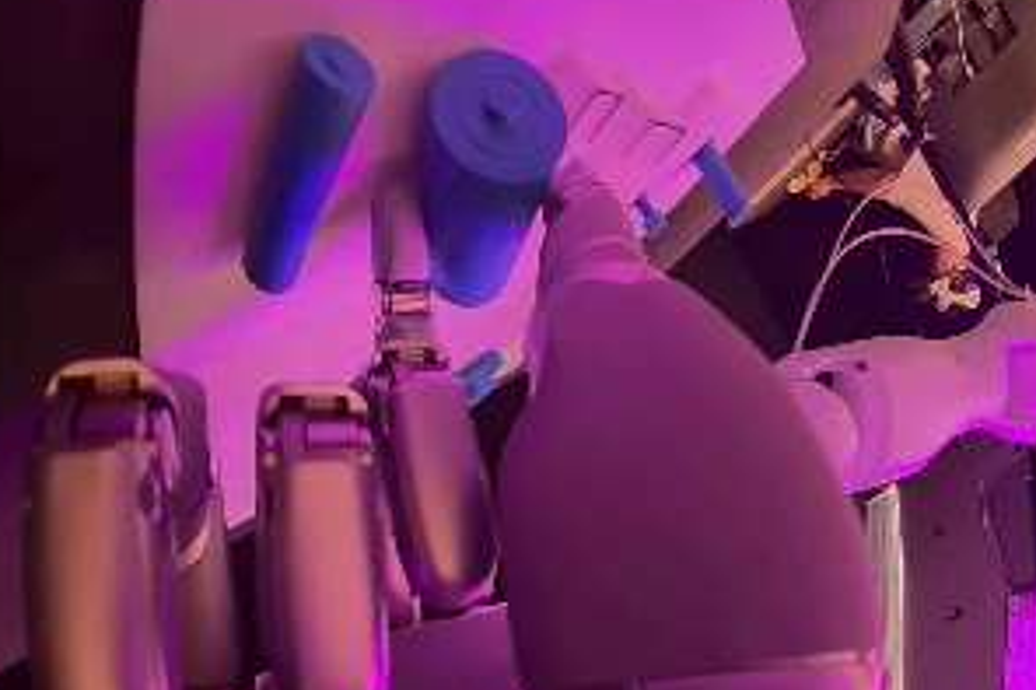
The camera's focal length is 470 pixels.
Prompt: Tell me the distance between the camera and the blue cylinder at (330,92).
1) 7.3 cm
2) 27.6 cm
3) 14.2 cm
Response: 1

Prompt: Work out how long the blue cylinder at (330,92) is.
1) 4.9 cm
2) 2.6 cm
Response: 1

